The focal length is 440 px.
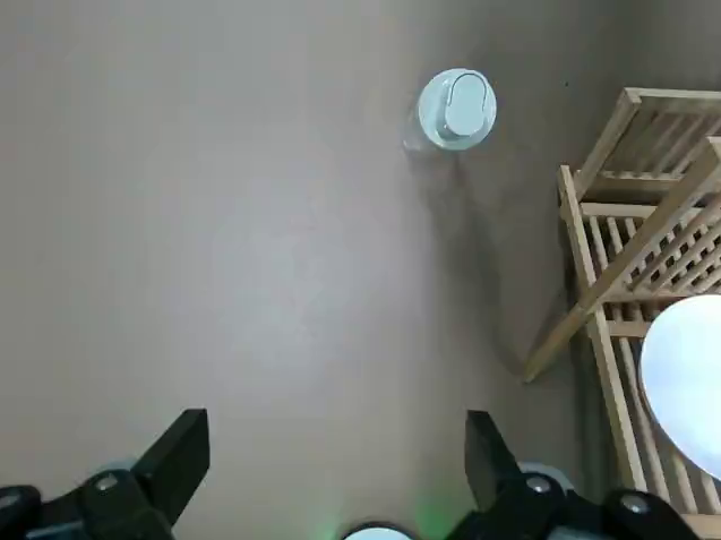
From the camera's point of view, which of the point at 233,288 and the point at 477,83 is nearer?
the point at 477,83

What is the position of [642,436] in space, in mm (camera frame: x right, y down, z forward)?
(288, 170, 440)

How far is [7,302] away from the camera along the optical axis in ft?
2.04

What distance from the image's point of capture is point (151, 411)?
0.66 metres

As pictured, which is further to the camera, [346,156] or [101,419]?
[101,419]

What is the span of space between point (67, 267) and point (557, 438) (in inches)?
29.80

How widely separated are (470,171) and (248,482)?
572 mm

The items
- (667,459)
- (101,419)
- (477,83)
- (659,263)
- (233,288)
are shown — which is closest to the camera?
(477,83)

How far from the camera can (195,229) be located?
0.60 metres

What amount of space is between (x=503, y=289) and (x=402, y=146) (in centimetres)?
23.9

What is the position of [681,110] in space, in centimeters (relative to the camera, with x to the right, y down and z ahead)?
(32.9, -16.3, 44.5)

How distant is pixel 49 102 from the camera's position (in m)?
0.56

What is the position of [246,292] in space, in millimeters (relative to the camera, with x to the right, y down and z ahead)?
(-160, 32, 616)

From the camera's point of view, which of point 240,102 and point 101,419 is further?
point 101,419

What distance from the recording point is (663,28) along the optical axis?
1.761 feet

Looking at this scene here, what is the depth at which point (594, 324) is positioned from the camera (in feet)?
1.52

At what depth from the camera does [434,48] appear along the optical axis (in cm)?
54.3

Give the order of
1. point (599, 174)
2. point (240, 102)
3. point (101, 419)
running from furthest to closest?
1. point (101, 419)
2. point (240, 102)
3. point (599, 174)

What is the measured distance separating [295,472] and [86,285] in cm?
41.3

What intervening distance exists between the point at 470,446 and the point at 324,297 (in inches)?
19.45

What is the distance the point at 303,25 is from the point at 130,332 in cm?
47.8

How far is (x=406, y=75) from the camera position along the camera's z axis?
0.55m

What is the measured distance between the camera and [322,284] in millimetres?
613
